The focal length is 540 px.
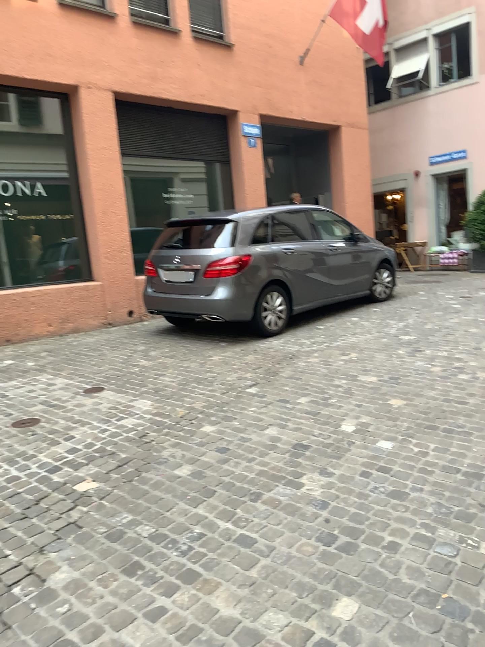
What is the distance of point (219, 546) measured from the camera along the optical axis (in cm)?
235

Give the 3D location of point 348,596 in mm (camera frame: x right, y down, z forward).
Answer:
(400, 1044, 2004)

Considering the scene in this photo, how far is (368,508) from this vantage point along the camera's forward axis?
2564mm

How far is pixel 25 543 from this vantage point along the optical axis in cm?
245

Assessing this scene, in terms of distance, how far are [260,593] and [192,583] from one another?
28cm

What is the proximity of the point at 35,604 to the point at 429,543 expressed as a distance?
5.27 feet

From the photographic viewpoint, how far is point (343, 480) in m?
2.84

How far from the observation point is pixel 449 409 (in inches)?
146

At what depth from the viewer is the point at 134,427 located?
372 cm

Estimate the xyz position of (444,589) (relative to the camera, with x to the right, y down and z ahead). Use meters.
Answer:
(0.76, 1.02, 2.01)

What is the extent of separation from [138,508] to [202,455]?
638mm

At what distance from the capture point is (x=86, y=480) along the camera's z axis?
9.79 ft

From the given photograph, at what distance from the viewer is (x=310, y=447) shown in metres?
3.25

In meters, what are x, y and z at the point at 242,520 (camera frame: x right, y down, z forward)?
(0.01, 0.96, 2.53)

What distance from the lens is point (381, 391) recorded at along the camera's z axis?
4.15m

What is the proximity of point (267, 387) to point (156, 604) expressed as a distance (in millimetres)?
2547
